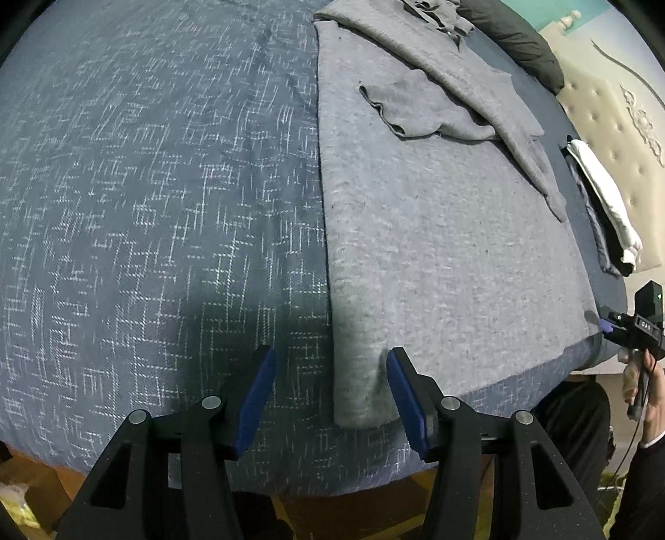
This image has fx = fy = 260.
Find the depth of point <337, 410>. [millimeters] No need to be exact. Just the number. 124
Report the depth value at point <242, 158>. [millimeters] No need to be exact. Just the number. 146
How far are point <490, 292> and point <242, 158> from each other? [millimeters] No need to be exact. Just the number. 207
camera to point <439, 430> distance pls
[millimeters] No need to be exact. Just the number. 66
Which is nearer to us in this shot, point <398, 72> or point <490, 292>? point <490, 292>
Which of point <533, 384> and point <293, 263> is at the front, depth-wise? point <293, 263>
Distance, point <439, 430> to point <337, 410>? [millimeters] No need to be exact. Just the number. 70
